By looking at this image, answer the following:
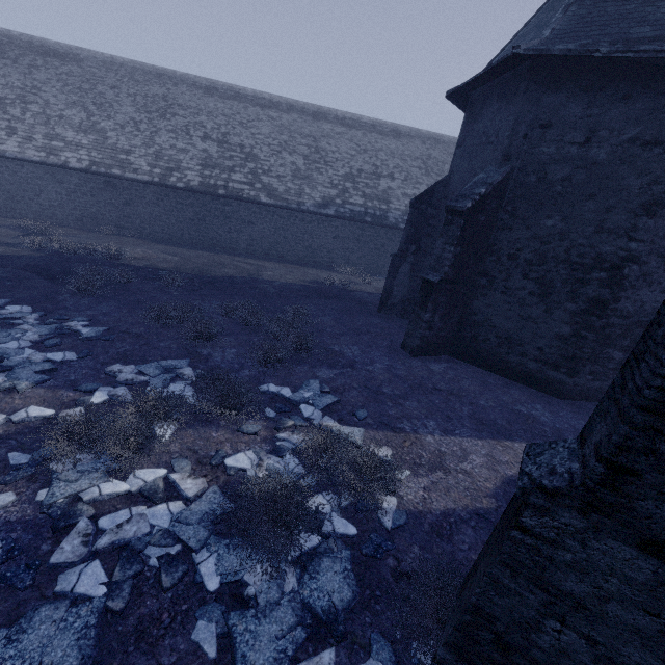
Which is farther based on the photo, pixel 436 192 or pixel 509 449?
pixel 436 192

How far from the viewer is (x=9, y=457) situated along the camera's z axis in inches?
163

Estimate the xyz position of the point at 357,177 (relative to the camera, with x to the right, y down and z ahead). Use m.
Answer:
(1.52, -9.29, 19.89)

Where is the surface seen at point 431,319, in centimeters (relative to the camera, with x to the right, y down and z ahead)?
(272, -36, 912)

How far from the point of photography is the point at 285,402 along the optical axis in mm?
6332

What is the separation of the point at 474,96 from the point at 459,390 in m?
8.66

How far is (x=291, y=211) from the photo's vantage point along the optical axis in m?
18.1

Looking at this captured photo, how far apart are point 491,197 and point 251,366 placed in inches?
279

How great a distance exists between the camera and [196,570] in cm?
335

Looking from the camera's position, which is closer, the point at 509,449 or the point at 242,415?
the point at 242,415

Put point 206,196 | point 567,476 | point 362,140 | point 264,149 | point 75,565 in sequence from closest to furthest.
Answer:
1. point 567,476
2. point 75,565
3. point 206,196
4. point 264,149
5. point 362,140

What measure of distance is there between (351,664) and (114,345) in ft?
22.8

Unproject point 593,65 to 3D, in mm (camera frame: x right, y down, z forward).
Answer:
(5434, -5542, 6914)

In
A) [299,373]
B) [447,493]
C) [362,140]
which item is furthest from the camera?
[362,140]

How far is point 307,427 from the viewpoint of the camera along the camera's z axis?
5773mm

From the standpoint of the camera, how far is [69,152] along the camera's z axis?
16.3 meters

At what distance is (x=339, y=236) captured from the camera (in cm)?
1891

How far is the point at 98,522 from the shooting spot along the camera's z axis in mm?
3605

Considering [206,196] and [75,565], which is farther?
[206,196]

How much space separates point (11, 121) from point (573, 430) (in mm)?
26141

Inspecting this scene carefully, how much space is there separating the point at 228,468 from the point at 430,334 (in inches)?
259

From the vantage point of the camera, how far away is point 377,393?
286 inches

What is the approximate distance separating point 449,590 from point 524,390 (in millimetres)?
6780
